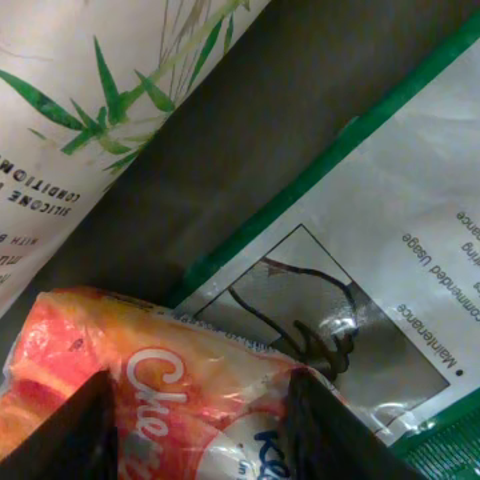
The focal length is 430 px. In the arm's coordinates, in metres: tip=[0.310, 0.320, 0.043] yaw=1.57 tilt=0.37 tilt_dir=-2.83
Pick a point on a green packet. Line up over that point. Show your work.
Green packet: pixel (435, 254)
Going straight down, the gripper lands at: (199, 394)
Error right in the image ~ 0.051 m
Error up in the image ~ 0.031 m
Image right, in the arm's axes = (cos(yaw), sin(yaw)) = (cos(1.57), sin(1.57)) = (0.001, 1.000)
Image up, in the arm's axes = (-sin(yaw), cos(yaw)) = (-1.000, 0.001)
Move = error right * image right + error up * image up = 0.051 * (0.001, 1.000) + 0.031 * (-1.000, 0.001) = (-0.031, 0.051) m
Goal = tip + move = (0.310, 0.320) + (-0.031, 0.051) = (0.279, 0.371) m
Length of the move = sqrt((-0.031)**2 + 0.051**2) = 0.060 m
Already lined up (within 0.02 m)? 0.060 >= 0.02, so no
